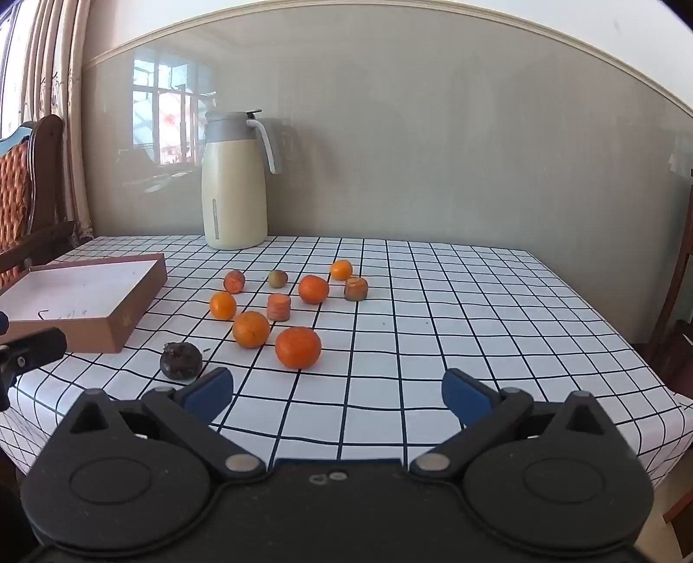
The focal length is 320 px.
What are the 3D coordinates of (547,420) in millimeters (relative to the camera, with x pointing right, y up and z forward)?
(60, -36, 74)

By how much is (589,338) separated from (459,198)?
42.0cm

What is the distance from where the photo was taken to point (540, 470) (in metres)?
0.05

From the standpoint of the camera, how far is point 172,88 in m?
0.59

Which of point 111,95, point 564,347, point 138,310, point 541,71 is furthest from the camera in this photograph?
point 111,95

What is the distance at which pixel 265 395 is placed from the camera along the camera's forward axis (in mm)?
267

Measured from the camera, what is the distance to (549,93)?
0.51m

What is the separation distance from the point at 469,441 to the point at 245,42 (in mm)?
803

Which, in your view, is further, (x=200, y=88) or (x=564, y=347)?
(x=200, y=88)

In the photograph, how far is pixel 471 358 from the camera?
0.32 meters

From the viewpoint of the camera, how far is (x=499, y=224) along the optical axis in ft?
2.16

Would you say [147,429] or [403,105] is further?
[403,105]

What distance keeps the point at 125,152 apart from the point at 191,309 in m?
0.62

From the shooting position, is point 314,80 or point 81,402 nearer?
point 81,402

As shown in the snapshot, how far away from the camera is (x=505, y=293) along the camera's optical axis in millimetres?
456

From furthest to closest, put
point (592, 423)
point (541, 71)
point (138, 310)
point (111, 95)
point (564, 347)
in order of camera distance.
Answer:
point (111, 95) > point (541, 71) > point (138, 310) > point (564, 347) > point (592, 423)

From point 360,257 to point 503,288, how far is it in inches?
10.11

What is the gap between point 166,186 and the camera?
704mm

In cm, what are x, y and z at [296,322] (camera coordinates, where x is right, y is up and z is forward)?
(-5.0, -3.2, 37.9)

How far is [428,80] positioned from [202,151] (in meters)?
0.53

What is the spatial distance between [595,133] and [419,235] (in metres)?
0.54

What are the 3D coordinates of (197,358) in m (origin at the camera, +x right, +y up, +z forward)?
(-0.132, -0.059, 0.280)

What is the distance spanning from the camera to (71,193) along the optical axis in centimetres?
67.9
